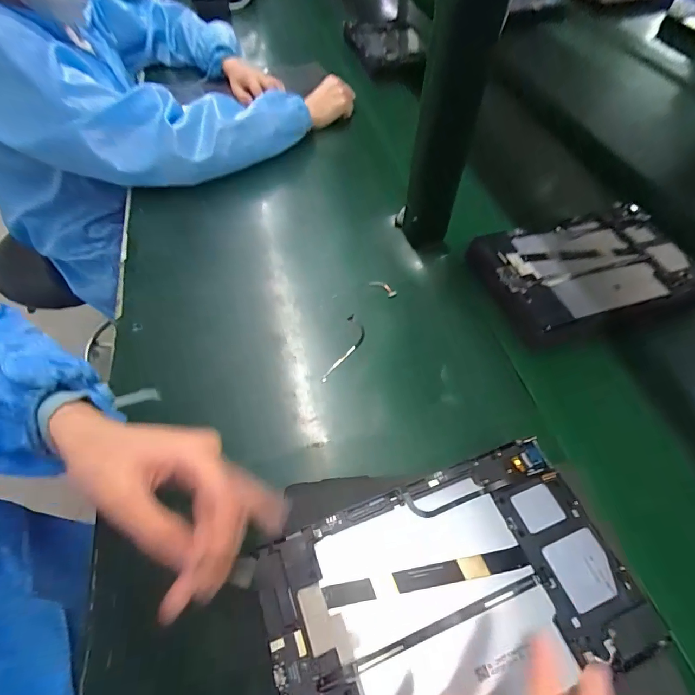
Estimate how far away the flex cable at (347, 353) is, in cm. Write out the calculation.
Edges: (354, 314), (324, 383)
Physical size ≈ 7.8 cm
Apparent size = sqrt((354 - 324)^2 + (383 - 314)^2) = 75 px
Focal length ≈ 390 px
Depth = focal length * physical size / apparent size = 390 * 7.8 / 75 = 40.6 cm
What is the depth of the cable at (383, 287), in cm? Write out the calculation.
Edges: (372, 281), (395, 296)
Physical size ≈ 3.3 cm
Apparent size = sqrt((395 - 372)^2 + (296 - 281)^2) = 27 px
Depth = focal length * physical size / apparent size = 390 * 3.3 / 27 = 47.7 cm
